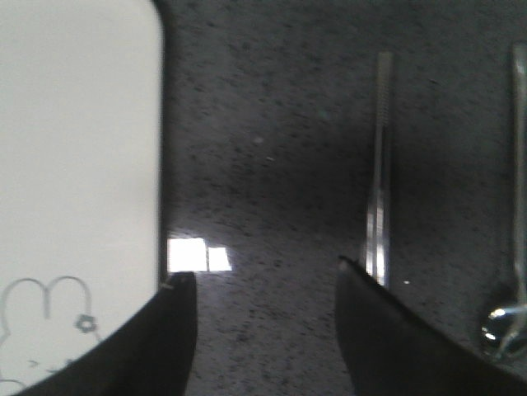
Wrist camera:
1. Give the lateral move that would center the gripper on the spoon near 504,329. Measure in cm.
right 13.6 cm
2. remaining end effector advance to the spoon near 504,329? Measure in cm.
about 9.4 cm
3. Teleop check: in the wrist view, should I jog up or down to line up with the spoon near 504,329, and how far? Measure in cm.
down 8.7 cm
